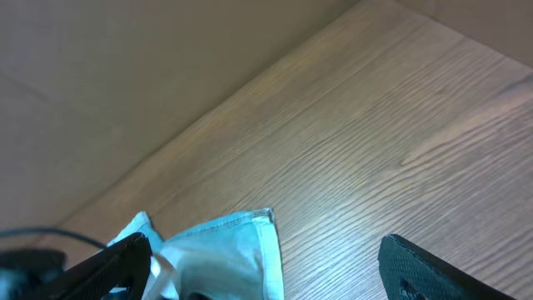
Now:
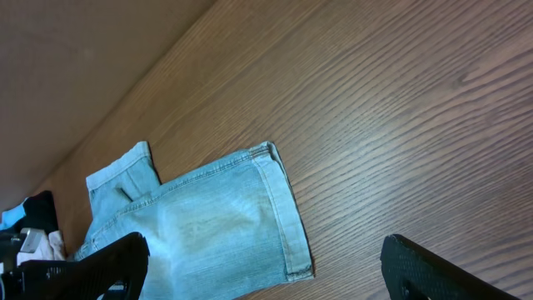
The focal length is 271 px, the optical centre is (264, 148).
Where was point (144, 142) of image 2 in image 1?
[143, 212]
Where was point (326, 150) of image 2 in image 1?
[309, 214]
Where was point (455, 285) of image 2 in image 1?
on the gripper
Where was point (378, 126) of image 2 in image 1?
[347, 195]
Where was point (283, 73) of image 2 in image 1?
[274, 156]
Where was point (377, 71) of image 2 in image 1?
[344, 156]
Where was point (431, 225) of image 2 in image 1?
hidden
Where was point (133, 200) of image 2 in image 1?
hidden
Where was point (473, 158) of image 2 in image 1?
[416, 217]
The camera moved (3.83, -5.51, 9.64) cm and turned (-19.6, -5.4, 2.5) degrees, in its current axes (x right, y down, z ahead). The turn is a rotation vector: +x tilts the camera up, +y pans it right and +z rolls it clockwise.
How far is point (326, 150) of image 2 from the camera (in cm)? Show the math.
Same point in image 1: (309, 214)
Lens distortion: small
Corrected for the turn = (309, 214) rotated by (19.6, 5.4, -2.5) degrees = (335, 118)
Disparity in y = 118 - 150 = -32 px
Pixels from centre = 118 - 148 = -30 px
Depth = (focal length * move down - pixels from centre * move ahead) / disparity = (271 * (-5.51) - (-30) * 9.64) / (-32) = (-1493.21 - (-289.2)) / (-32) = -1204.01 / (-32) = 37.6 cm
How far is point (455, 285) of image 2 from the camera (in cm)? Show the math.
Same point in image 1: it moves with the camera, so can't triangulate
Depth: about 6.0 cm
